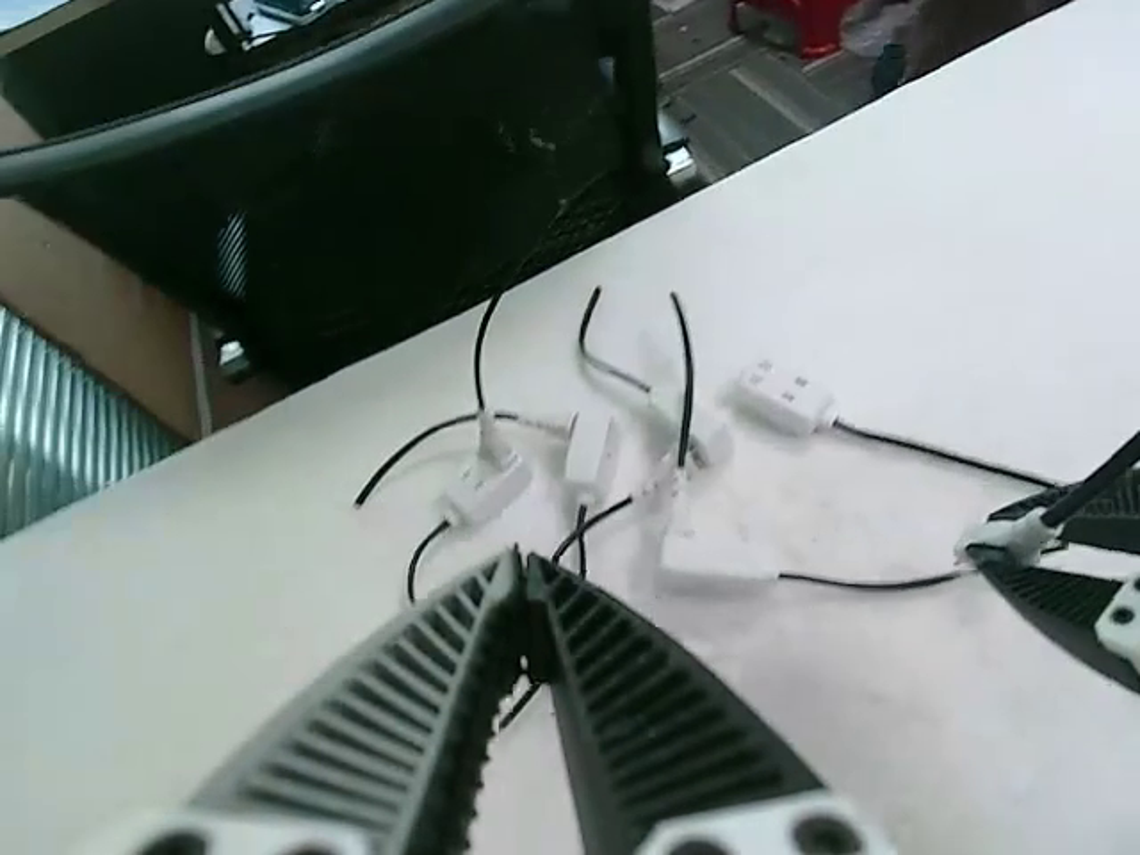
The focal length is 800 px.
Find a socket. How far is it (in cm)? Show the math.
Pixel: (786, 396)
Opposite edges: (736, 380), (833, 422)
Apparent size = sqrt((833 - 736)^2 + (422 - 380)^2) = 106 px
Actual size ≈ 5.6 cm
Distance = focal length * actual size / apparent size = 800 * 5.6 / 106 = 42.3 cm
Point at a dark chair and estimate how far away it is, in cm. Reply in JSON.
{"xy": [394, 159], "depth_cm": 61.9}
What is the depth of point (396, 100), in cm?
56.4
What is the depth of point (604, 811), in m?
0.084
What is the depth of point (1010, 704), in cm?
33.7
